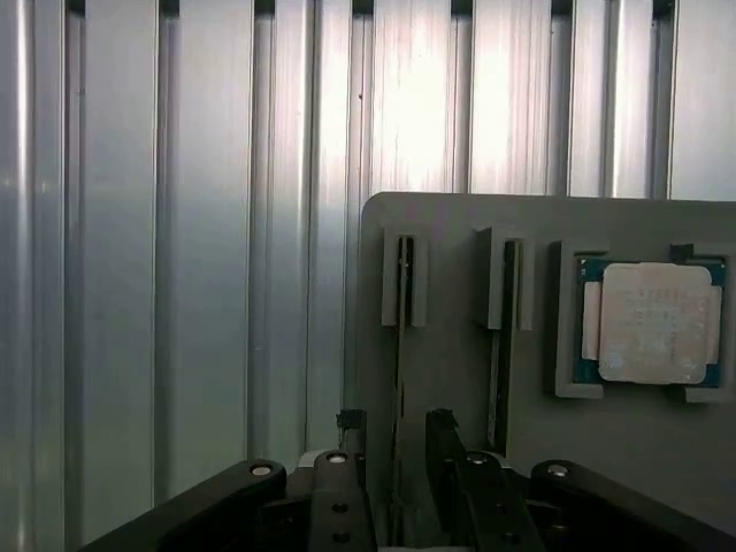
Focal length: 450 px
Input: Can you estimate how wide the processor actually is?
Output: 5.0 centimetres.
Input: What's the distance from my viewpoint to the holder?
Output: 17.6 centimetres.
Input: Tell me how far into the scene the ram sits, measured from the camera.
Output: 15.7 centimetres.
